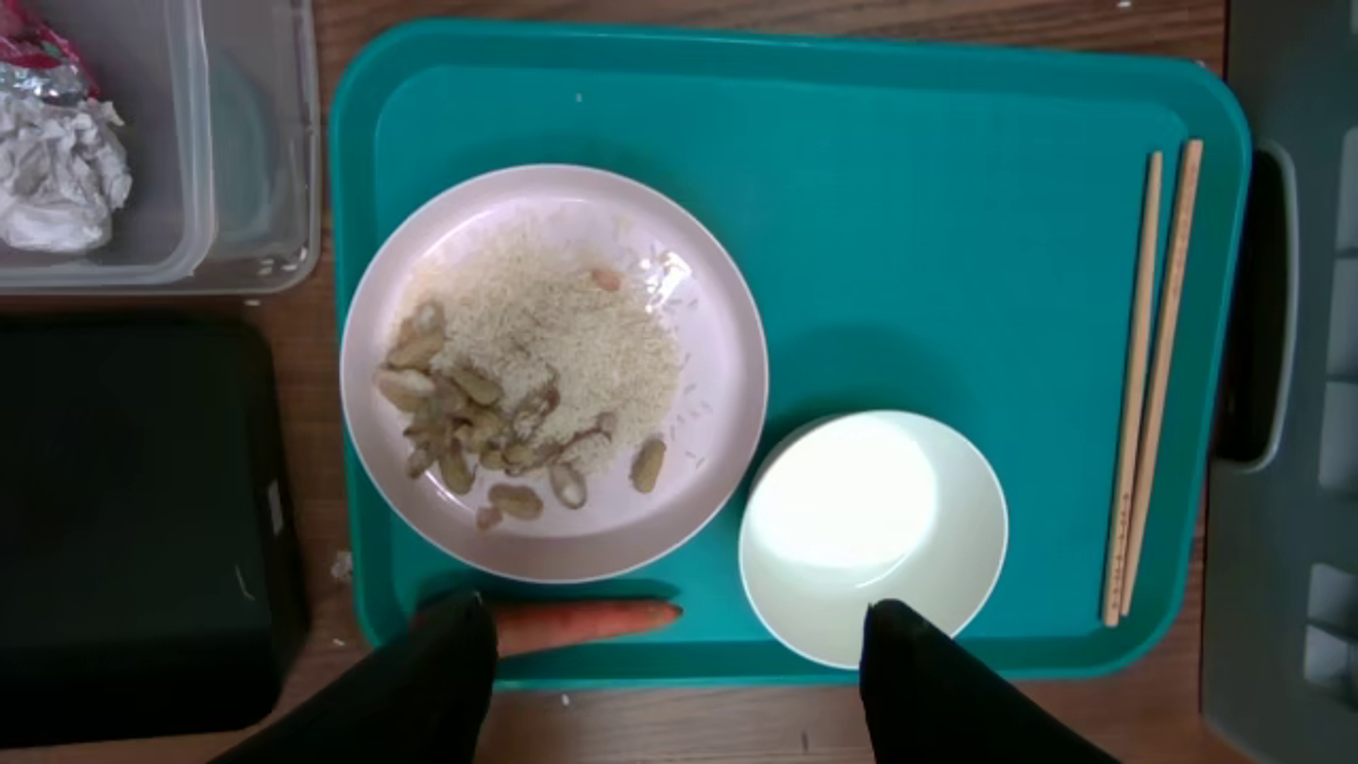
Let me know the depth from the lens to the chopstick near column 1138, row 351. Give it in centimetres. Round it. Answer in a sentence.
From the lens, the chopstick near column 1138, row 351 is about 34 cm away.

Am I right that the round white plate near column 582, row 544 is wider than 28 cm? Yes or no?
no

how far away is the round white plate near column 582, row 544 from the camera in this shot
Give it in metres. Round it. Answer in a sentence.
The camera is separated from the round white plate near column 582, row 544 by 0.33 m.

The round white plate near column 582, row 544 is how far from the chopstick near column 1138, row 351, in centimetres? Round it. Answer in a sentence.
Measured point to point, the chopstick near column 1138, row 351 and the round white plate near column 582, row 544 are 29 cm apart.

